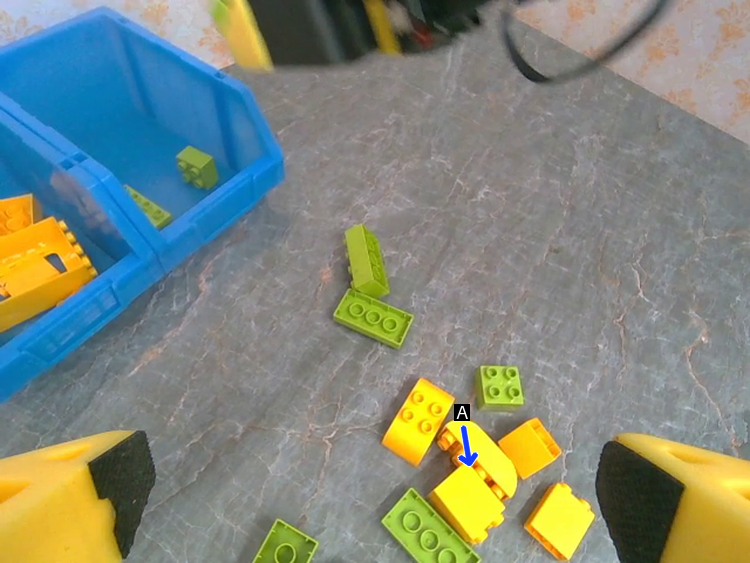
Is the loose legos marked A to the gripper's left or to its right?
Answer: right
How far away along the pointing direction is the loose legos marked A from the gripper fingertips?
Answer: 173 mm
